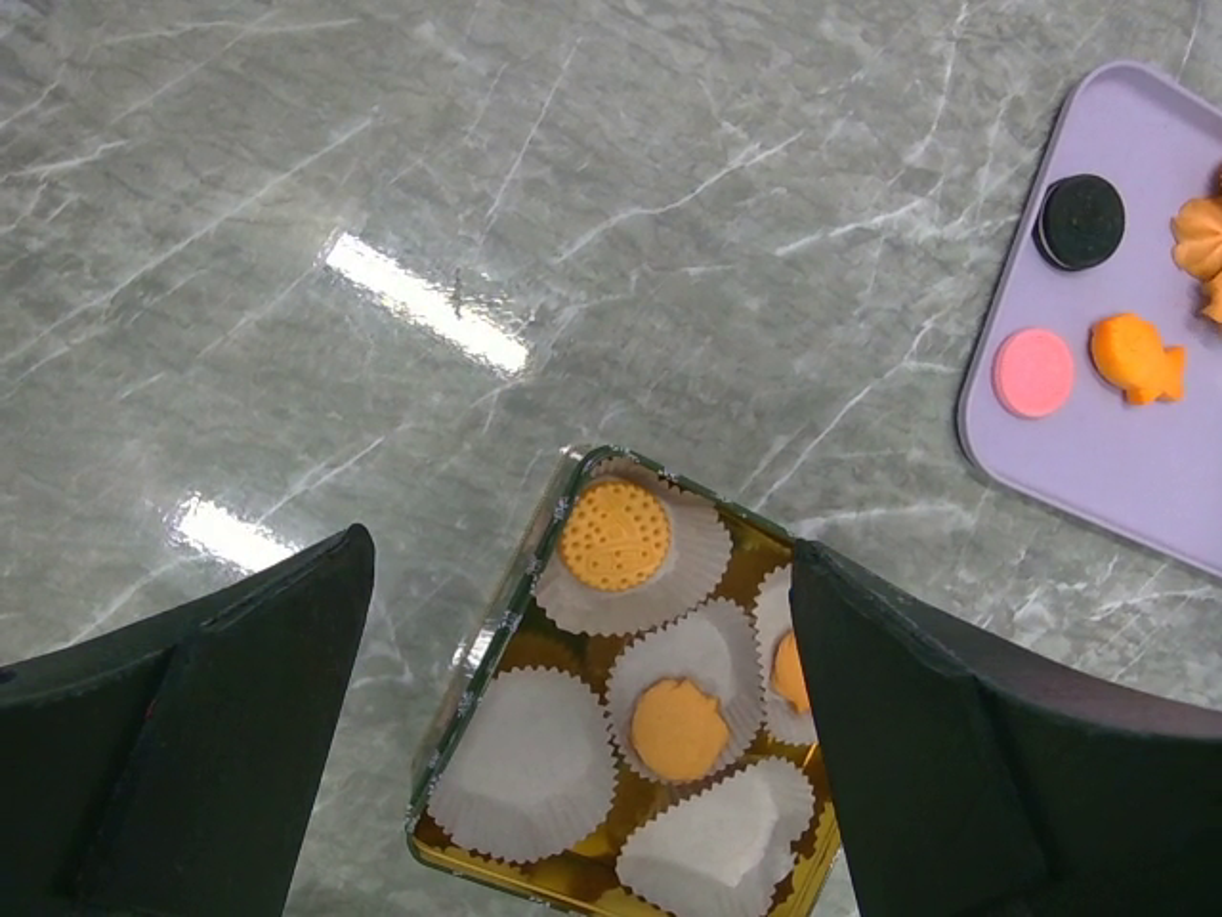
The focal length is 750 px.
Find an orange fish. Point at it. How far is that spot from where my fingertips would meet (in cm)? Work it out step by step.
Where the fingertips would meet: at (578, 552), depth: about 14.9 cm
Orange fish: at (1131, 358), depth: about 36.7 cm
Forward = object depth - fingertip depth = 36.7 - 14.9 = 21.8 cm
Right of the fingertips: about 26.6 cm
Down from the fingertips: about -7.0 cm
Distance = sqrt(forward^2 + right^2 + down^2) = sqrt(21.8^2 + 26.6^2 + (-7.0)^2) = 35.1 cm
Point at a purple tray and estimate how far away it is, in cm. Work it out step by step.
Pixel: (1114, 463)
Edge pixels: (1090, 77), (1090, 520)
Apparent size = 520 - 77 = 443 px
Real size: about 22.6 cm
Distance = focal length * real size / apparent size = 750 * 22.6 / 443 = 38.3 cm
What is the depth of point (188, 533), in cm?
29.8
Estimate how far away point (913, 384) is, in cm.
36.4
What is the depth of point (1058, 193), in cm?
36.0
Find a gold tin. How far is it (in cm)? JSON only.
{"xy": [575, 879], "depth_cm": 31.2}
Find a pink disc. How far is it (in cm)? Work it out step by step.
Pixel: (1033, 367)
Edge pixels: (1033, 329), (1033, 417)
Apparent size = 417 - 329 = 88 px
Real size: about 4.4 cm
Distance = focal length * real size / apparent size = 750 * 4.4 / 88 = 37.5 cm
